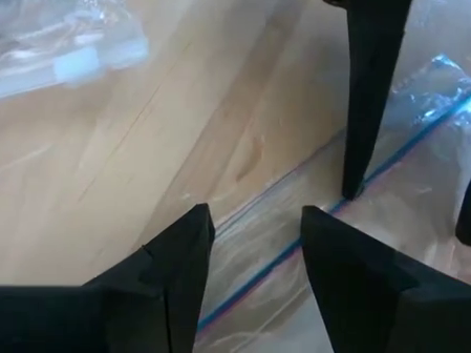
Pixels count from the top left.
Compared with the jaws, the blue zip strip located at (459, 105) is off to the right.
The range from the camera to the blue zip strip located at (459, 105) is 14.8 centimetres.
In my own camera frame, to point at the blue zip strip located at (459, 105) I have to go up.
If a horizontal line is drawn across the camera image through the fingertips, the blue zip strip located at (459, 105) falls above it.
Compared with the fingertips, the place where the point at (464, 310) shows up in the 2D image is lower.
